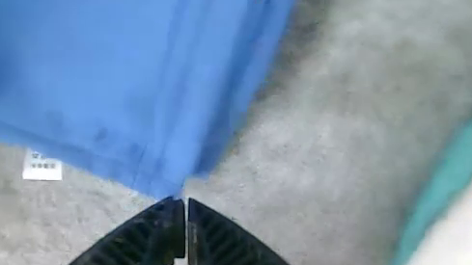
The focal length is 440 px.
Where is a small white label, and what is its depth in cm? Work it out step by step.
Pixel: (41, 165)
Endpoints: (22, 165), (62, 165)
Apparent size = 62 − 22 = 40 px
Real size ≈ 1.8 cm
Distance = focal length × real size / apparent size = 440 × 1.8 / 40 = 19.8 cm
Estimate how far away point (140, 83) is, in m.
0.16
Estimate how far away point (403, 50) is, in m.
0.15
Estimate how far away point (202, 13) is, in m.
0.15
